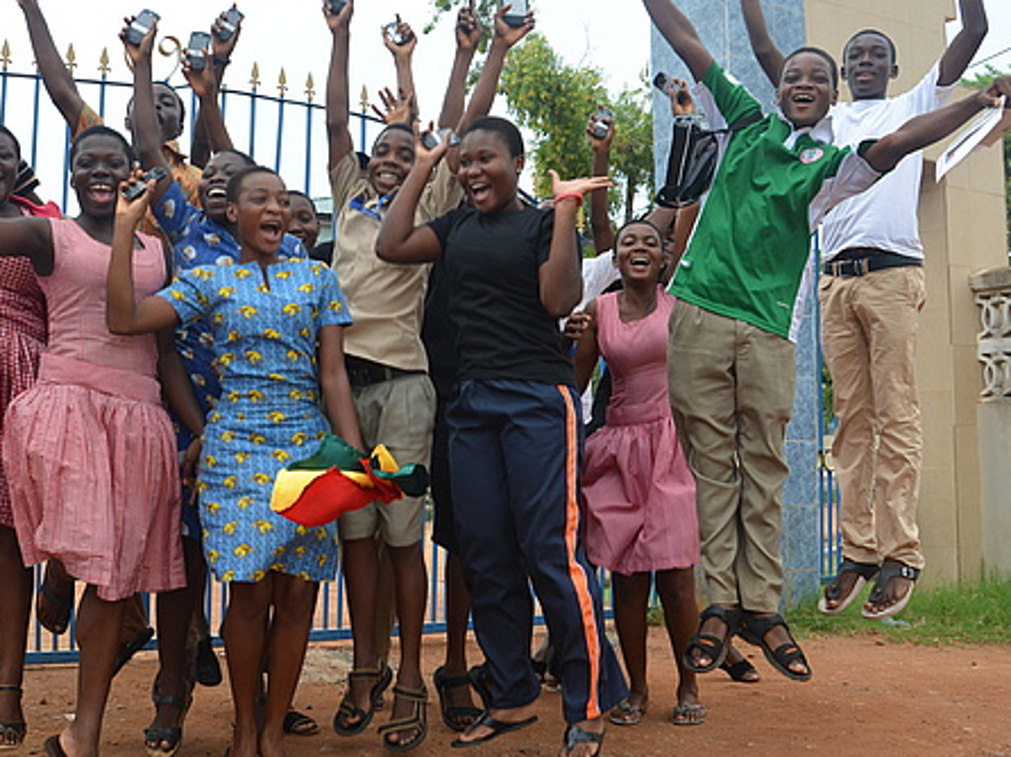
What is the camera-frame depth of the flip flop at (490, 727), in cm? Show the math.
Edges: (452, 747), (535, 715)
Actual size across the view ≈ 26.6 cm
Size in the image = √((535 - 452)² + (747 - 715)²) = 89 px
Focal length ≈ 1270 px
Depth = focal length × actual size / size in the image = 1270 × 26.6 / 89 = 379.6 cm
